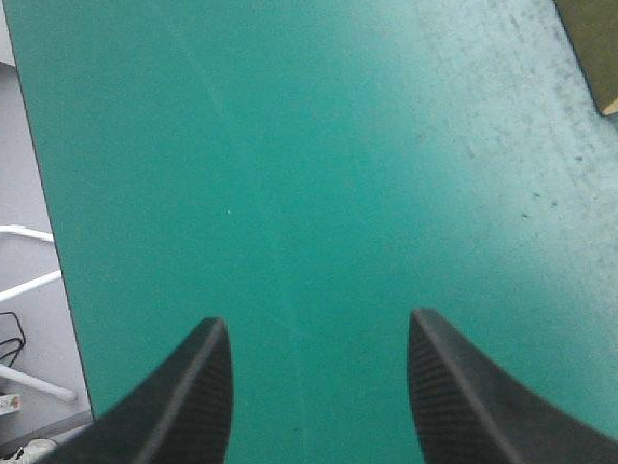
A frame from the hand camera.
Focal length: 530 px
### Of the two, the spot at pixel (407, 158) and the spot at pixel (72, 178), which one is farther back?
spot at pixel (72, 178)

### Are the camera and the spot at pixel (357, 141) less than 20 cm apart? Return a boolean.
False

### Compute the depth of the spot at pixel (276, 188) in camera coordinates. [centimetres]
38

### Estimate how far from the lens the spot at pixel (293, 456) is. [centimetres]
36

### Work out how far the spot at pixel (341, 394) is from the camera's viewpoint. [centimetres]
35

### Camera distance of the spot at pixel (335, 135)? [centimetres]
36

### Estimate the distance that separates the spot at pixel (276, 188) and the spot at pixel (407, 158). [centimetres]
10

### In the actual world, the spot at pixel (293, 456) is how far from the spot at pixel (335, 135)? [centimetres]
22

